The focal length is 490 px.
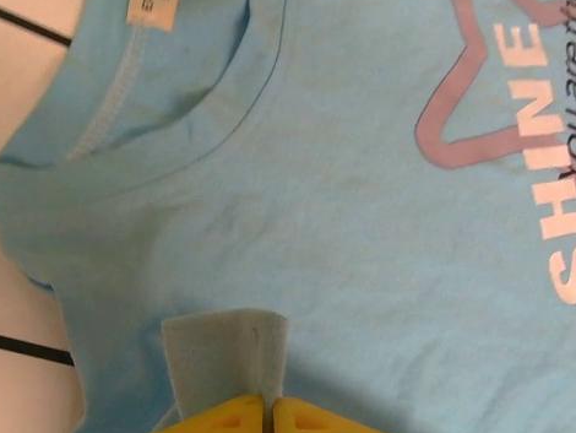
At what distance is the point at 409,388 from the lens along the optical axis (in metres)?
0.192

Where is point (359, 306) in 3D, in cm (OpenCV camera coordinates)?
(2.8, 3.5, 19.0)

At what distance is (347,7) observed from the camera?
217mm

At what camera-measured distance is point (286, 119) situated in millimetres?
192

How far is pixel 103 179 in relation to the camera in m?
0.156

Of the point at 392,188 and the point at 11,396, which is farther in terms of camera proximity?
the point at 392,188

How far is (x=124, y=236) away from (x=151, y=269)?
0.014 meters

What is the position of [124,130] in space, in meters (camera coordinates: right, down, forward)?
(-0.056, -0.029, 0.165)

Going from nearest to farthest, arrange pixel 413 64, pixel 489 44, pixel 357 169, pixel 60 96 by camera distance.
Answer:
pixel 60 96 < pixel 357 169 < pixel 413 64 < pixel 489 44

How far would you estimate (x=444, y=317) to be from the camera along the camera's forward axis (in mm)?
205

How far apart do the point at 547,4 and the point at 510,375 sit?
198mm

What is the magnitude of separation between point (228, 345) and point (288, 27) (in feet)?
0.472

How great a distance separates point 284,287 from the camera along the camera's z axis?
7.02 inches

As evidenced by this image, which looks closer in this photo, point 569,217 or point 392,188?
point 392,188

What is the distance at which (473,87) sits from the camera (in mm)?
239

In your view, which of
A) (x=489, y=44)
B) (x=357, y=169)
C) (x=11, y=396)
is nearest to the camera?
(x=11, y=396)

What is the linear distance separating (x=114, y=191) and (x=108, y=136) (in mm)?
20

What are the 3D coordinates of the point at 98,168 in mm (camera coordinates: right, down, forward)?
(-62, -16, 156)

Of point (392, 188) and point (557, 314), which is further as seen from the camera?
point (557, 314)

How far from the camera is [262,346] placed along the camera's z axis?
10.0 centimetres

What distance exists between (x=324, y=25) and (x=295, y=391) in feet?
0.489

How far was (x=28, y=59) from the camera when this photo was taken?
0.517ft

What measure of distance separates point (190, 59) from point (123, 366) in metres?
0.112
